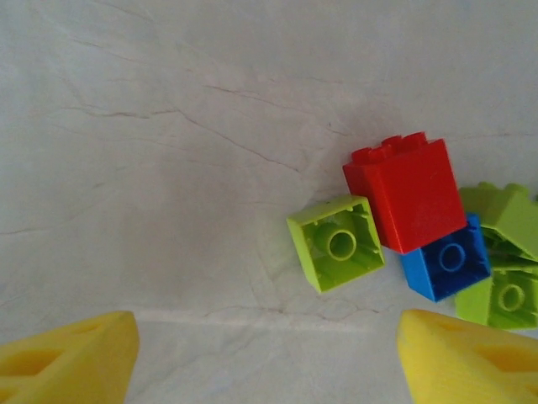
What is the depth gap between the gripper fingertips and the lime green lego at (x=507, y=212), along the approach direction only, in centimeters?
Still 5.6 centimeters.
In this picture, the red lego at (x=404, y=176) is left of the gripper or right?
From what I can see, right.
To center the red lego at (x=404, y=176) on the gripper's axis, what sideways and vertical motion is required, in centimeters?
Go 5.4 centimeters to the right and 2.6 centimeters up.
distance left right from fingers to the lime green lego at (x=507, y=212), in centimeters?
Close to 10.4 centimeters to the right.
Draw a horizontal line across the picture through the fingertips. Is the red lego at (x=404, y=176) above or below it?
In the picture, the red lego at (x=404, y=176) is above the fingertips.
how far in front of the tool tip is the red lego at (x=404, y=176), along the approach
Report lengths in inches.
2.0 inches ahead.
